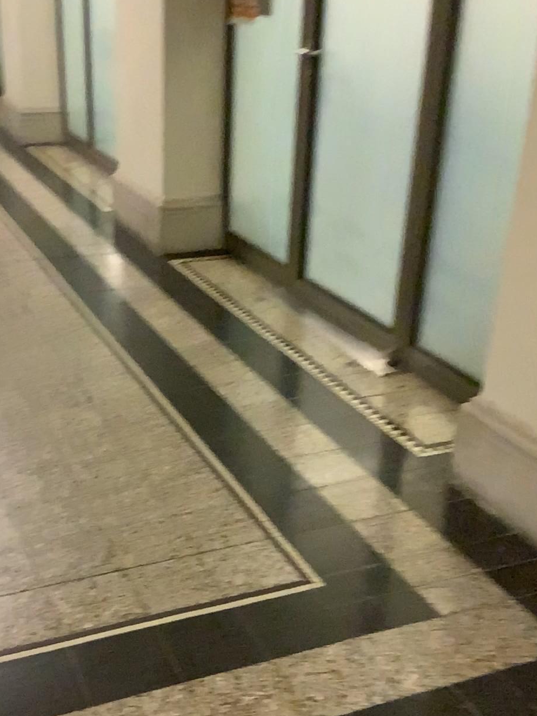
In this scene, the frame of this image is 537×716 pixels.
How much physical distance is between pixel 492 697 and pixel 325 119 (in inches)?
111

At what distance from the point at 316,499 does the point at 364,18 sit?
1.99 m

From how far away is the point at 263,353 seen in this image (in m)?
3.70

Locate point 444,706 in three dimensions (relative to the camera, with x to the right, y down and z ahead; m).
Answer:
(0.36, 0.70, 1.87)

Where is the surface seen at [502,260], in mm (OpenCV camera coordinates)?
(606, -250, 2507)

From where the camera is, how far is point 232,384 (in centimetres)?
336

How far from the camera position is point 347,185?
393 cm

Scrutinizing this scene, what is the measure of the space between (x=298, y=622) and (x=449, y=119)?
1935 millimetres

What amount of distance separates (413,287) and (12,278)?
198 centimetres

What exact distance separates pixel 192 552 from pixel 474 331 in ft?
4.44

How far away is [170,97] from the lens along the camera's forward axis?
4780 millimetres

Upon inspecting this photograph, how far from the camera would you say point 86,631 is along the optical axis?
6.68ft

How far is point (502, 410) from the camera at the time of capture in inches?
102

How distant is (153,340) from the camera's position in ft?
12.4

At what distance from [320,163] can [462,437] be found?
1.92m

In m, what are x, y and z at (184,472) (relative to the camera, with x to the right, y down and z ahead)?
(-0.25, 0.34, 2.74)

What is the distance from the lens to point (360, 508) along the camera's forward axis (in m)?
2.60

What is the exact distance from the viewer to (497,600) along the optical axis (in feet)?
7.33
